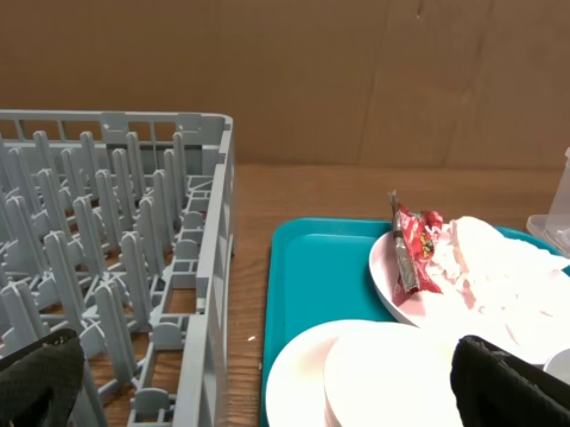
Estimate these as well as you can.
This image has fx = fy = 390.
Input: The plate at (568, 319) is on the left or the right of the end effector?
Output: right
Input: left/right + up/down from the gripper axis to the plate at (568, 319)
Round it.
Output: 0.25 metres right and 0.15 metres down
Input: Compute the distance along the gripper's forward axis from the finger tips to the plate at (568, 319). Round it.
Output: 0.18 metres
